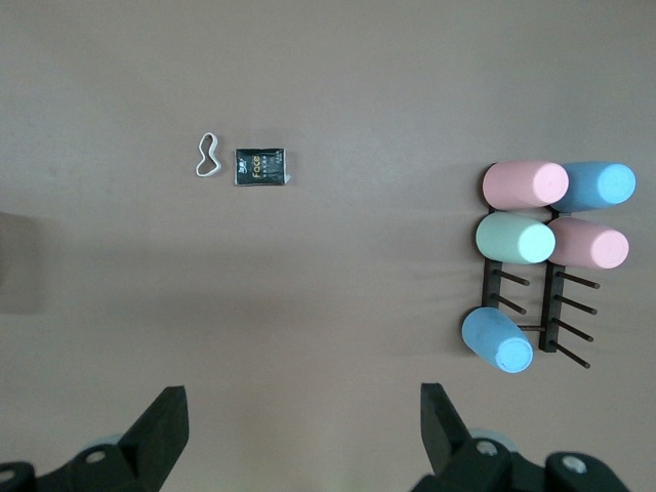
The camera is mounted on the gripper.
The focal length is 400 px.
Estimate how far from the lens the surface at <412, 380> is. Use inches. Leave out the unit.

26.2

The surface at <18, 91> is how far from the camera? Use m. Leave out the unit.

0.595

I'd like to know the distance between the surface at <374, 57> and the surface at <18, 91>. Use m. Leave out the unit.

0.542

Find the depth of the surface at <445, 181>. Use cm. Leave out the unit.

63.0

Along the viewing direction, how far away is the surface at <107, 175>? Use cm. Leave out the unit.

61.3

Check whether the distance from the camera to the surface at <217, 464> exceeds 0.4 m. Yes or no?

yes

